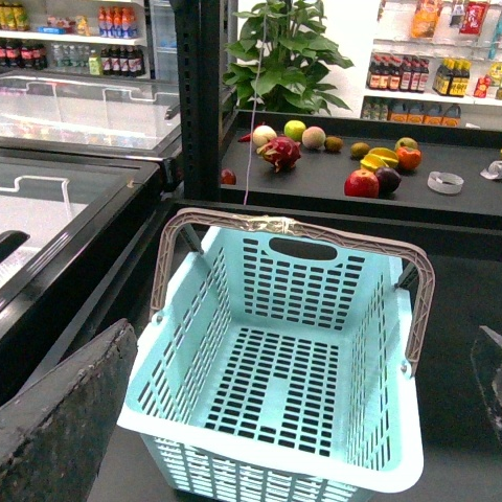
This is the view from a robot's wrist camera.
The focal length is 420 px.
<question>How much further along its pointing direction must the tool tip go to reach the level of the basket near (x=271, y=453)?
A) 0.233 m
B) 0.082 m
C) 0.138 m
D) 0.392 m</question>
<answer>C</answer>
